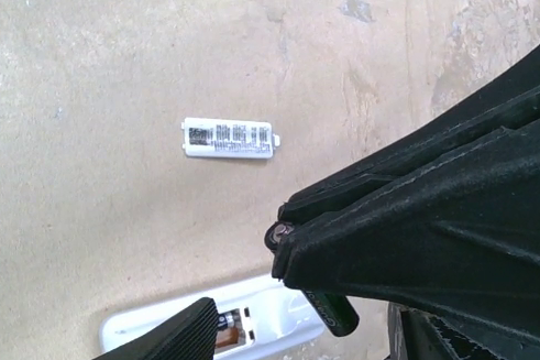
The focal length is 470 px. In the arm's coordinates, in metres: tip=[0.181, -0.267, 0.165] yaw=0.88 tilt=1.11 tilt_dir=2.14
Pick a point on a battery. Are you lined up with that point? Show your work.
Battery: at (335, 312)
Going straight down, the gripper lands at: (308, 301)
Error right in the image ~ 0.000 m
Error up in the image ~ -0.003 m
Image right, in the arm's axes = (cos(yaw), sin(yaw)) = (cos(0.88), sin(0.88)) = (0.637, 0.771)
Image up, in the arm's axes = (-sin(yaw), cos(yaw)) = (-0.771, 0.637)
Move = error right * image right + error up * image up = 0.000 * (0.637, 0.771) + (-0.003) * (-0.771, 0.637) = (0.002, -0.002) m
Target = tip + move = (0.181, -0.267) + (0.002, -0.002) = (0.183, -0.269) m
Distance to move = sqrt(0.002**2 + (-0.002)**2) = 0.003 m
Lined up (within 0.02 m)? 0.003 < 0.02, so yes
